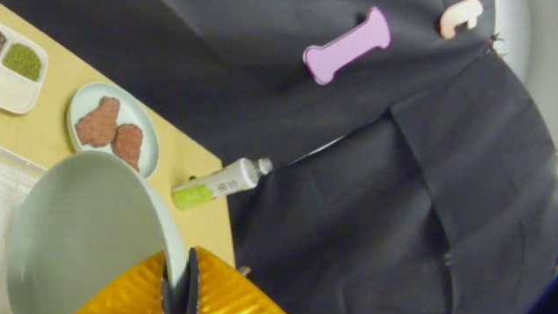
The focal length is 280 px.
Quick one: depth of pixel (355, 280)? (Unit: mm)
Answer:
903 millimeters
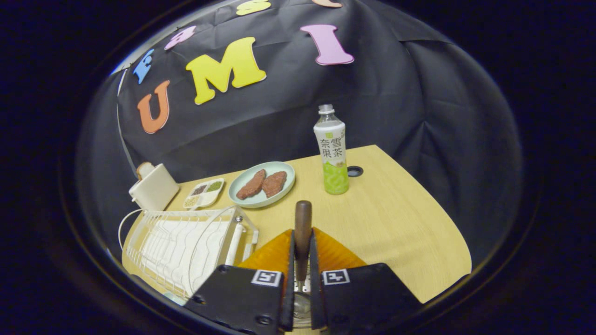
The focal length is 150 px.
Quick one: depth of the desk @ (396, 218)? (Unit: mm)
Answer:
232 millimeters
